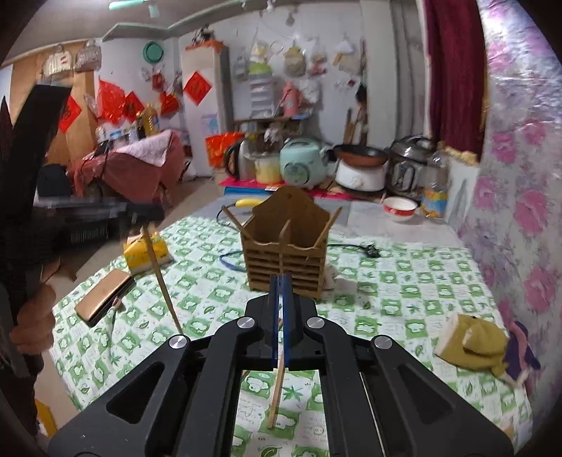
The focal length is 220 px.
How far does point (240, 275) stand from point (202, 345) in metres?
0.393

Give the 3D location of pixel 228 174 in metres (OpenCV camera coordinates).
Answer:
(-0.285, -0.279, 1.131)

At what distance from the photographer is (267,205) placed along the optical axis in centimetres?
38.7

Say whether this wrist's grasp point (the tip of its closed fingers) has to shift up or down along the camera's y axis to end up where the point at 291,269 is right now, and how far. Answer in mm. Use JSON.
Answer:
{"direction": "down", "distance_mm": 39}

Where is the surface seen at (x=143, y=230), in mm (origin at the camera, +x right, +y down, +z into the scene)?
(-120, 4, 160)

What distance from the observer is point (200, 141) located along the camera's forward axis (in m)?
2.443

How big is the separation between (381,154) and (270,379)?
888mm

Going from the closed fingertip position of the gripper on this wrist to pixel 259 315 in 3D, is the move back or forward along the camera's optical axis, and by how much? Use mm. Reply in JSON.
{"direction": "back", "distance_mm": 40}

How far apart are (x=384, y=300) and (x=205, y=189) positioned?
91.95 inches

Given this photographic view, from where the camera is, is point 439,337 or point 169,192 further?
point 169,192

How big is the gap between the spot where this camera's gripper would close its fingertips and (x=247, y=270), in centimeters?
27.8

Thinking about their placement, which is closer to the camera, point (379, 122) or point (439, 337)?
point (439, 337)

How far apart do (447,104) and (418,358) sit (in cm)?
98.9

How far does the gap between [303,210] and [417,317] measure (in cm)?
29.0

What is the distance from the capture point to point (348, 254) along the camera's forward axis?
508mm

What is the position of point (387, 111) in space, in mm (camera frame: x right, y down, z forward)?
(1076, -1147, 1769)

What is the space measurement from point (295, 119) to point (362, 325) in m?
2.050

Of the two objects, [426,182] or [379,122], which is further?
[379,122]

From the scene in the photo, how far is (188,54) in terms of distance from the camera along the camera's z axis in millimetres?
1802

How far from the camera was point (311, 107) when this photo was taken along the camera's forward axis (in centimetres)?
207.2

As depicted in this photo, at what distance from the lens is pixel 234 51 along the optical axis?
195.6 centimetres

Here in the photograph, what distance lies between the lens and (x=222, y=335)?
0.232 ft

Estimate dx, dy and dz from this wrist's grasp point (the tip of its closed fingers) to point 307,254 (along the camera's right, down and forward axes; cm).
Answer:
(4.1, 1.0, 21.3)

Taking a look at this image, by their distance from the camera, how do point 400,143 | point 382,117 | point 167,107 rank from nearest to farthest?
1. point 400,143
2. point 382,117
3. point 167,107

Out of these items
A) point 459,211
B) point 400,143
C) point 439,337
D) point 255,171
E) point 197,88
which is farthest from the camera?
point 197,88

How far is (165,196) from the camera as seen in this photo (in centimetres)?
192.8

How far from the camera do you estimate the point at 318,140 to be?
3.059 feet
